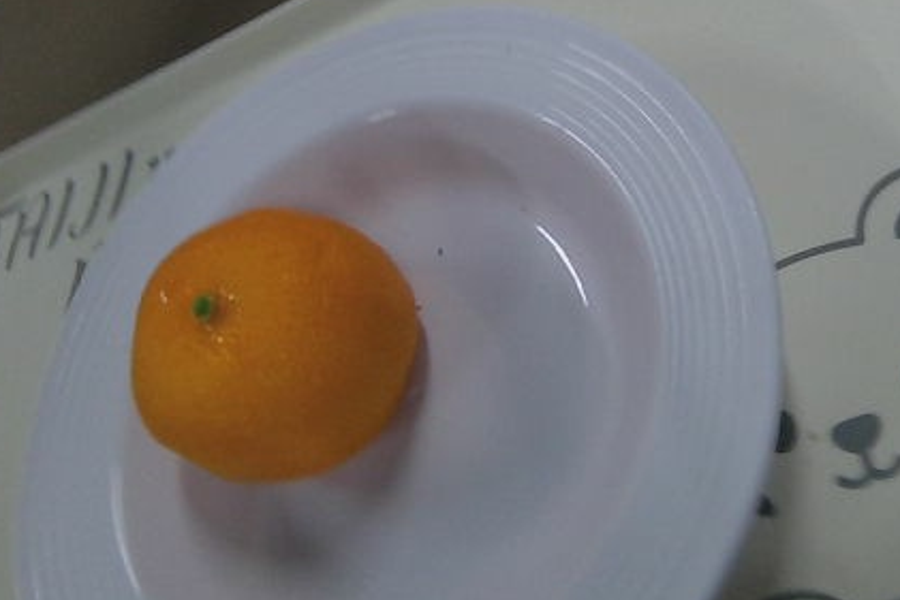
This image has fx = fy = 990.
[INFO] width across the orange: 6.4 cm
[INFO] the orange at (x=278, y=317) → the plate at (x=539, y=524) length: 7.5 cm
